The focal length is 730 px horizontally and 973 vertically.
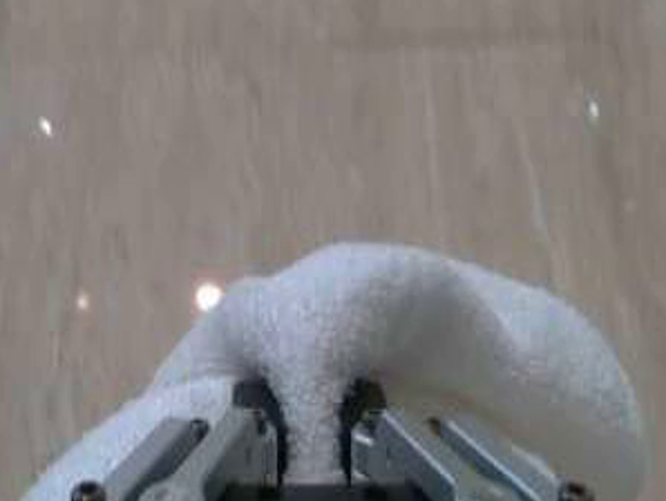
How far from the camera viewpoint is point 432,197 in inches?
14.17

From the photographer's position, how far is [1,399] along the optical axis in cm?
31.9

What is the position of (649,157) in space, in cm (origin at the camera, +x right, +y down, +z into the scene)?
(15.6, -3.6, 37.2)

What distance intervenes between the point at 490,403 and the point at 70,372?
19.5cm

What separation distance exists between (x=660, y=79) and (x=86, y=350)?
30.6 centimetres

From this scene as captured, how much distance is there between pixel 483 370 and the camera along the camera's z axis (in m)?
0.22

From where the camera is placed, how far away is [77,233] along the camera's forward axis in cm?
34.4

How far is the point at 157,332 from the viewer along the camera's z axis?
332 millimetres

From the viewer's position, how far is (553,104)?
379mm

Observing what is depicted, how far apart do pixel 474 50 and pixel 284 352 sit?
22.7cm

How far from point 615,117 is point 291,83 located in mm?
166

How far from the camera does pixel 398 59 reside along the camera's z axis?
1.257 feet

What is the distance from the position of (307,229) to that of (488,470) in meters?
0.21

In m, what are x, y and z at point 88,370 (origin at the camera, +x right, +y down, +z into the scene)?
(-0.112, 0.040, 0.325)

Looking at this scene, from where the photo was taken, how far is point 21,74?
370 mm

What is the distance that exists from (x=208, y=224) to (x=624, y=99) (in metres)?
0.22

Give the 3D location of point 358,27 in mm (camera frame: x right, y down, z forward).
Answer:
(13, -91, 388)

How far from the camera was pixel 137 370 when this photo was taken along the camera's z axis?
12.85 inches
